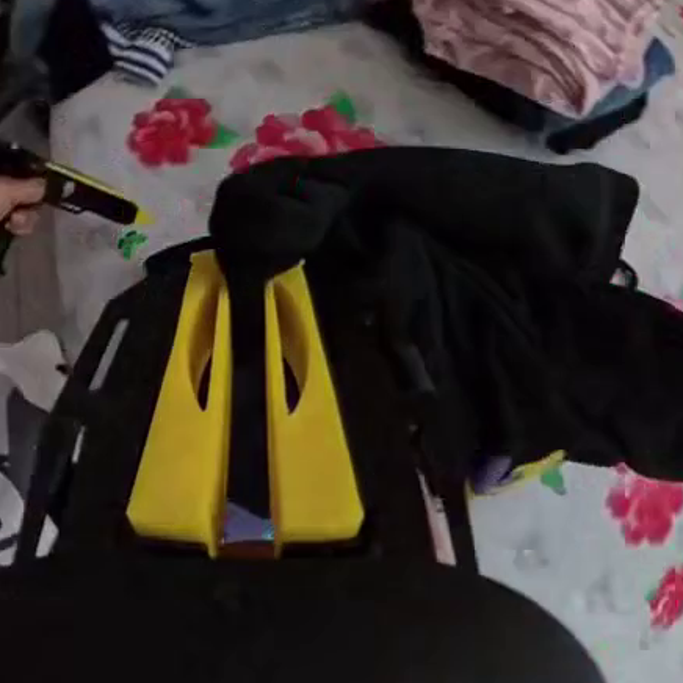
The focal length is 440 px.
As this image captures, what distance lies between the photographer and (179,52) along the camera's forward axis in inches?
23.63

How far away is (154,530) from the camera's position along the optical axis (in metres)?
0.059

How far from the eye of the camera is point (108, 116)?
1.850 feet

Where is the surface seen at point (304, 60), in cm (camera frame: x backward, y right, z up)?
(-60.4, -3.9, 43.8)

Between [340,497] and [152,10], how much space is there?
796 mm

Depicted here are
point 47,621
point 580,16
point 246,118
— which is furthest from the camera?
point 246,118

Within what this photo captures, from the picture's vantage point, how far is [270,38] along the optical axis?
61.2 cm

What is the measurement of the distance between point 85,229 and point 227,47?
1.275 ft

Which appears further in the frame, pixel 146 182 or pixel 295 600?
pixel 146 182

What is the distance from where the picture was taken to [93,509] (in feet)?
0.193

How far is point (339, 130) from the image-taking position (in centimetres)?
57.4

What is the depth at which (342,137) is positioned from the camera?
570mm

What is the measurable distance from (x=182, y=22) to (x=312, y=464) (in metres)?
0.770

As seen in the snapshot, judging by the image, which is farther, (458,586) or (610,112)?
(610,112)

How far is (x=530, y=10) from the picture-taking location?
41.3cm

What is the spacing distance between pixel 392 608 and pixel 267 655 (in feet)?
0.053

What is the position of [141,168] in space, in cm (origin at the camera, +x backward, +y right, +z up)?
(-54.7, -27.9, 24.5)

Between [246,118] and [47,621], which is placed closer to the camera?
[47,621]

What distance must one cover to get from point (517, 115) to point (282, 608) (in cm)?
65.4

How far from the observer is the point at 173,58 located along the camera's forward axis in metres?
0.592

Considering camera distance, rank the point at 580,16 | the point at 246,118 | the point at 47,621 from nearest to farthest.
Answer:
the point at 47,621, the point at 580,16, the point at 246,118

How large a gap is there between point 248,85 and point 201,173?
0.570ft

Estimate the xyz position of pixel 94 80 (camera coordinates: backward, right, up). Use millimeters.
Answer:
(-578, -405, 442)
